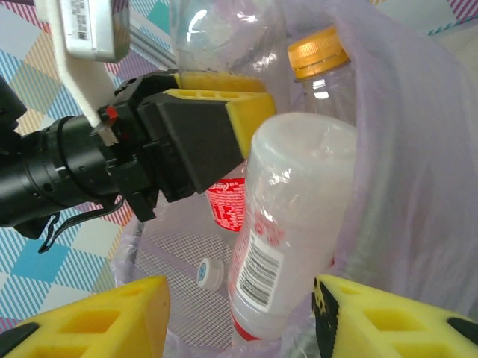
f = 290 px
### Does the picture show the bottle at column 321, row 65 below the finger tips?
No.

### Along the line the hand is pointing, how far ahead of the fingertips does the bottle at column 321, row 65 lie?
9.0 centimeters from the fingertips.

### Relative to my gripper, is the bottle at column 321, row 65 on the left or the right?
Going by the photo, right.

